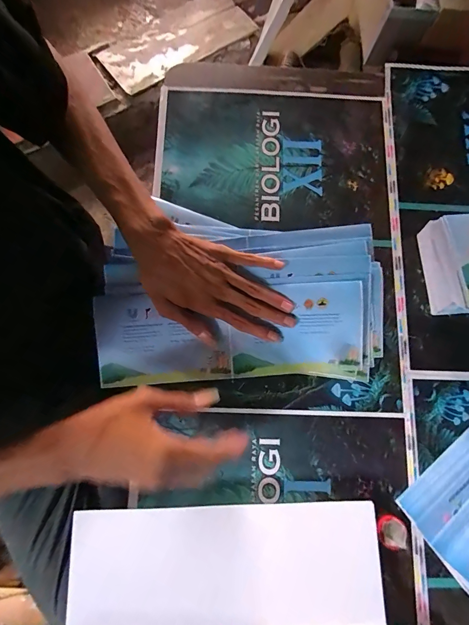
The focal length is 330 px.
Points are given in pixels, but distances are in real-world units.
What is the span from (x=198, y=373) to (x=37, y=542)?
34.3 cm

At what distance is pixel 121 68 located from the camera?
1218mm

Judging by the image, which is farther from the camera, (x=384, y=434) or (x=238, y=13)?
(x=238, y=13)

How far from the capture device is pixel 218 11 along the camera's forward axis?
4.238 feet

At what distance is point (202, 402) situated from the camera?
327mm

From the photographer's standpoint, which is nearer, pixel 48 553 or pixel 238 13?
pixel 48 553

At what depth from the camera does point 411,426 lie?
386 millimetres

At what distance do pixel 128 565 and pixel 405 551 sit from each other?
11.65 inches

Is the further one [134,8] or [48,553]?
[134,8]

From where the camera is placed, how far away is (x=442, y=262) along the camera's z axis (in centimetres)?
38.9

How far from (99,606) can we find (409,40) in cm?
128.4

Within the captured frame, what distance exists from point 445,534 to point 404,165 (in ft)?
1.493

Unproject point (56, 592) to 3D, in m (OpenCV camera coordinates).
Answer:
(-0.237, 0.372, 0.437)

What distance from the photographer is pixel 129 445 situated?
26.6 centimetres

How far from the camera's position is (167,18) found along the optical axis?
4.233 ft

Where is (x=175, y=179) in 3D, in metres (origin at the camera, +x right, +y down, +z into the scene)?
(-0.079, -0.178, 0.440)

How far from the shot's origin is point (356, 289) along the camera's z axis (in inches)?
14.76

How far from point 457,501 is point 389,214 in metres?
0.350

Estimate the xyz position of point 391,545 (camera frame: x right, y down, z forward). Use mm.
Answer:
(171, 254, 357)

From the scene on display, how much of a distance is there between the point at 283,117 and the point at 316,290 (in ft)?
0.863

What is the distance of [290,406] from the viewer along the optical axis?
38.8 centimetres

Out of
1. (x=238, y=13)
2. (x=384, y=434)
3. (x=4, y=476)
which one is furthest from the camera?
(x=238, y=13)

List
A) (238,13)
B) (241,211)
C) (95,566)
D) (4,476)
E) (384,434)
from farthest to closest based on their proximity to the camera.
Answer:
(238,13) > (241,211) > (384,434) > (95,566) > (4,476)
